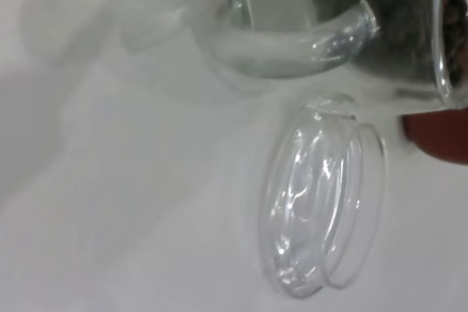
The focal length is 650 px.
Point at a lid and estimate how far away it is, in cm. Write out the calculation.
Pixel: (324, 193)
Edges: (298, 297), (343, 115)
Apparent size = √((343 - 298)² + (297 - 115)²) = 187 px
Physical size ≈ 9.0 cm
Depth = focal length × physical size / apparent size = 650 × 9.0 / 187 = 31.3 cm
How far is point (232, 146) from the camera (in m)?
0.243
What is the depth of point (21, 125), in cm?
15.8
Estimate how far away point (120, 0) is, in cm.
18.2
